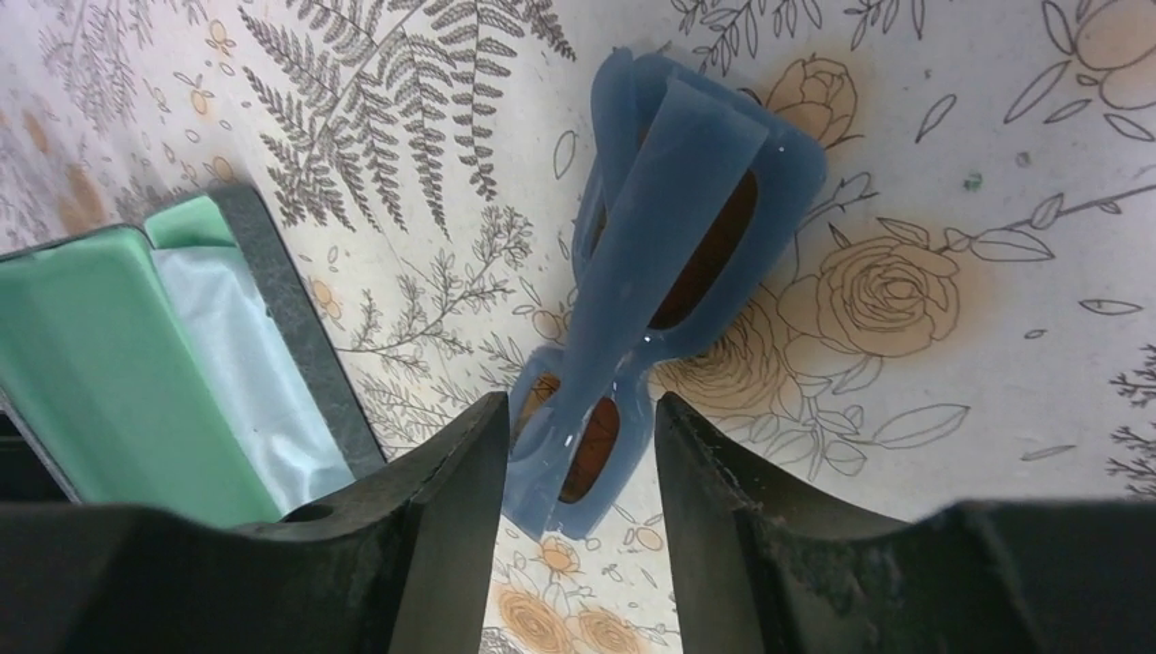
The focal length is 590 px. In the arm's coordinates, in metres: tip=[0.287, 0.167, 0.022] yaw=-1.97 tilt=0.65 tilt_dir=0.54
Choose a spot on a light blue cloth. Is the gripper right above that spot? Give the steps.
Light blue cloth: at (262, 395)
Where the gripper would land: (580, 406)
Offset right in the picture: about -0.154 m
Offset up in the picture: about -0.051 m
Picture right, in the arm's axes = (cos(yaw), sin(yaw)) = (cos(-1.97), sin(-1.97)) = (-0.389, -0.921)
Picture up, in the arm's axes = (-sin(yaw), cos(yaw)) = (0.921, -0.389)
Move = offset right * picture right + offset up * picture up = -0.154 * (-0.389, -0.921) + (-0.051) * (0.921, -0.389) = (0.013, 0.162) m
Target = tip + move = (0.287, 0.167) + (0.013, 0.162) = (0.300, 0.329) m
Distance to move = sqrt(0.013^2 + 0.162^2) = 0.163 m
Lined up (within 0.02 m)? 0.163 >= 0.02, so no
